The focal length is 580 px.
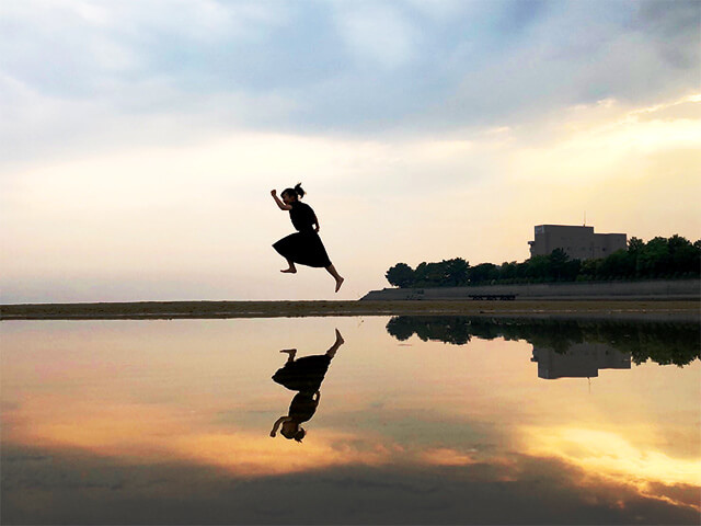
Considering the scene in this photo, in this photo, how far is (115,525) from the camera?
3717 millimetres

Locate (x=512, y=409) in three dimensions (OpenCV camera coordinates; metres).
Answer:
(2.06, 1.87, 7.35)

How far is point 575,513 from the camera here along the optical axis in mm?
3922

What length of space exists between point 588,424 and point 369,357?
708 centimetres

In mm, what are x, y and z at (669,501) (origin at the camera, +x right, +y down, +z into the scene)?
(2327, 1736, 4195)

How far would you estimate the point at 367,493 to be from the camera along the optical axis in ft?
14.1

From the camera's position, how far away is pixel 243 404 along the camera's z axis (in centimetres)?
771

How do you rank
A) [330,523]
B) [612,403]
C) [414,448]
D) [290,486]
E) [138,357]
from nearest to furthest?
[330,523], [290,486], [414,448], [612,403], [138,357]

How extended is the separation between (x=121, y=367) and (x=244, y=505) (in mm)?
8655

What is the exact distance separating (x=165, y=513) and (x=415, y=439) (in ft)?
8.90

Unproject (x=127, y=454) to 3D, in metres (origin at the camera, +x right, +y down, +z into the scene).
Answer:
(-2.08, 1.78, 5.36)

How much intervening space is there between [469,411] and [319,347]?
8868 mm

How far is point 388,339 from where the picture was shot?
18.3 m

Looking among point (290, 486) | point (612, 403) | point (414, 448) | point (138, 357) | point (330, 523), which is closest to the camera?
point (330, 523)

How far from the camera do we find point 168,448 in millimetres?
5543

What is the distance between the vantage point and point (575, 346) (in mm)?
15258

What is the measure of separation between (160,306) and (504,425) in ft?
144

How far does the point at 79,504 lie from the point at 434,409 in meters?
4.44

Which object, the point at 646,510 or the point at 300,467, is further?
the point at 300,467

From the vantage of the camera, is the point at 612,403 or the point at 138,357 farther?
the point at 138,357

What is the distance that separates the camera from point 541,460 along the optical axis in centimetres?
512

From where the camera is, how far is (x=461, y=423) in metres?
6.59

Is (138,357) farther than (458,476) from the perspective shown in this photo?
Yes
